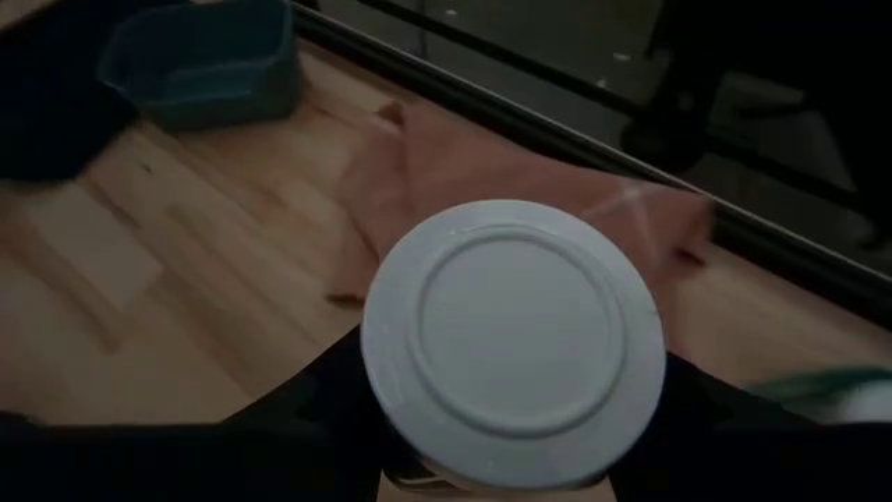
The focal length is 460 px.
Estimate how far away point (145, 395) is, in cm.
29.5
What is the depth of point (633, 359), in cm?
6.5
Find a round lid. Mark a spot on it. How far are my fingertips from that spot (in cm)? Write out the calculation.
Where the fingertips would meet: at (494, 331), depth: about 10.9 cm
Round lid: at (516, 353), depth: about 6.3 cm
Forward = object depth - fingertip depth = 6.3 - 10.9 = -4.6 cm
Right of the fingertips: about -0.1 cm
Down from the fingertips: about -0.5 cm
Total distance = sqrt(forward^2 + right^2 + down^2) = sqrt((-4.6)^2 + (-0.1)^2 + (-0.5)^2) = 4.6 cm
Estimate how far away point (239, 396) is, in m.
0.291
